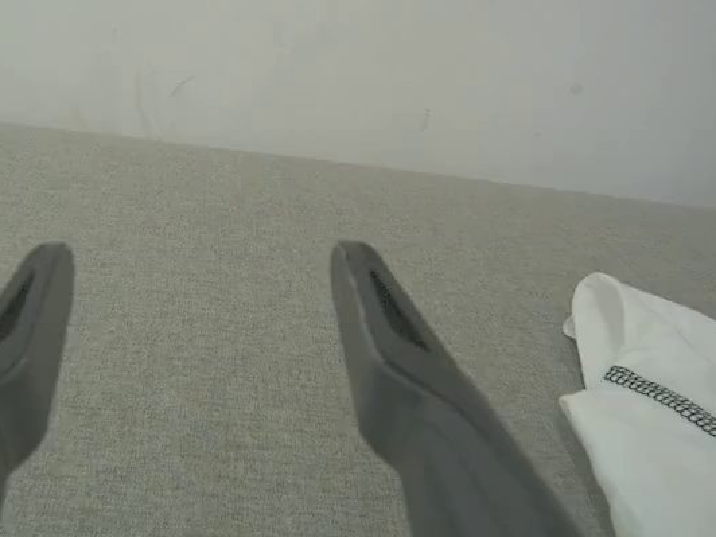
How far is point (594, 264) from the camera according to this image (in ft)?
1.361

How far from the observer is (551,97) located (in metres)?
0.639

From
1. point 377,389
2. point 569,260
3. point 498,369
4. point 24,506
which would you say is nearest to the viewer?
point 377,389

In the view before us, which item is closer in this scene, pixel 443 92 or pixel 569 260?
pixel 569 260

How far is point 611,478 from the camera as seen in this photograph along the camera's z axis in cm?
26.0

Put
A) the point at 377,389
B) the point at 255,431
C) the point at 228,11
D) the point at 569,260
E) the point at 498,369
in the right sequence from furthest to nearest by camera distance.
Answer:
the point at 228,11
the point at 569,260
the point at 498,369
the point at 255,431
the point at 377,389

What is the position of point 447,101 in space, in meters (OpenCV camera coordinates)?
(0.082, -0.154, 0.628)

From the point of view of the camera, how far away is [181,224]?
35.5cm

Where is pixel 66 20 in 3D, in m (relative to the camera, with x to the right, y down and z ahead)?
(-0.254, -0.215, 0.530)

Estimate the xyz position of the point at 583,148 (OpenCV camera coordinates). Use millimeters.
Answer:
(211, -116, 676)

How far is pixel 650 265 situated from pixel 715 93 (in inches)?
12.65

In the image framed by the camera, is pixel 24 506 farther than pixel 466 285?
No

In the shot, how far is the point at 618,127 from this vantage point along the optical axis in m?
0.666

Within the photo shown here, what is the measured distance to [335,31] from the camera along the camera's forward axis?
22.52 inches

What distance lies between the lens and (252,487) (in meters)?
0.233

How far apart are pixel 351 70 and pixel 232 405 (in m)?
0.412

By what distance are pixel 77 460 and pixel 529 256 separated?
0.274 m

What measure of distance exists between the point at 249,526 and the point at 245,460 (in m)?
0.023

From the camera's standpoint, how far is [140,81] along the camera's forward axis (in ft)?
1.884

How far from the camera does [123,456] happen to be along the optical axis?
22.9 centimetres

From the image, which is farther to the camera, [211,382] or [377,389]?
[211,382]

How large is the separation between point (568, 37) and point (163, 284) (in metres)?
0.457

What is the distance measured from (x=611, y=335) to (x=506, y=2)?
1.170 feet
